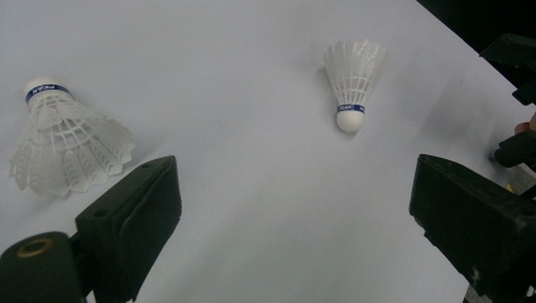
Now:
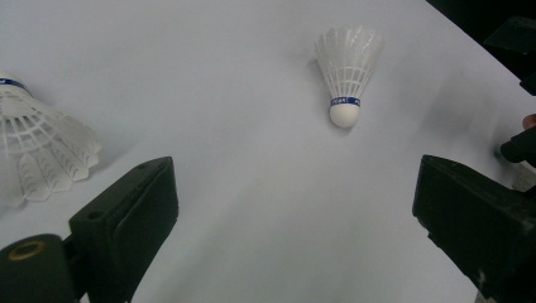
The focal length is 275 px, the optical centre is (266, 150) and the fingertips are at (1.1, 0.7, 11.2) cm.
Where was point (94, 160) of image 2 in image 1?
[127, 158]
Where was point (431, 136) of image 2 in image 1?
[430, 141]
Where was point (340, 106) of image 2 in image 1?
[346, 113]
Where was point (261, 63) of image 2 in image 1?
[273, 71]
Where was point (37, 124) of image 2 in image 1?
[78, 124]
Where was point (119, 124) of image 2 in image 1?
[147, 125]
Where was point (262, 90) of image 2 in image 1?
[274, 96]
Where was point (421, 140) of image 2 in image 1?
[420, 144]
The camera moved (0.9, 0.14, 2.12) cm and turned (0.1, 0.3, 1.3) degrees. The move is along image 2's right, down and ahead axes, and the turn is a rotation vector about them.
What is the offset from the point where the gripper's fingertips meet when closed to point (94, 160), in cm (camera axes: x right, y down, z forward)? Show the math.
Same point in image 1: (127, 158)
Lens distortion: small
Without the rotation = (127, 158) rotated by (-0.1, -0.3, -1.3) degrees = (125, 162)
Shift in x = 125 − 94 = 31 px
Pixels from centre = 125 − 266 = -141 px
Depth = (focal length × move right − pixels from centre × move ahead) / shift = (275 × 0.9 − (-141) × 2.12) / 31 = (247.5 − (-298.92)) / 31 = 546.42 / 31 = 17.6 cm
Right of the camera ≈ -11.2 cm
Down from the camera ≈ 0.7 cm
Offset = (right, down, depth) − fingertips = (-11.2, 0.7, 17.6) − (1.1, 0.7, 11.2) = (-12.3, 0.0, 6.4) cm
Would the fingertips close on that exact spot? no
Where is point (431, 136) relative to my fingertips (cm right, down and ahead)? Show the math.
Same point in image 1: (430, 141)
Lens distortion: small
Without the rotation = (430, 141) rotated by (-0.1, -0.3, -1.3) degrees = (428, 138)
Shift in x = 428 − 431 = -3 px, too small to triangulate
Estimated depth ≈ 28.2 cm
Right of the camera ≈ 17.1 cm
Down from the camera ≈ -1.4 cm
Offset = (right, down, depth) − fingertips = (17.1, -1.4, 28.2) − (1.1, 0.7, 11.2) = (16.0, -2.1, 17.0) cm
Would the fingertips close on that exact spot? no
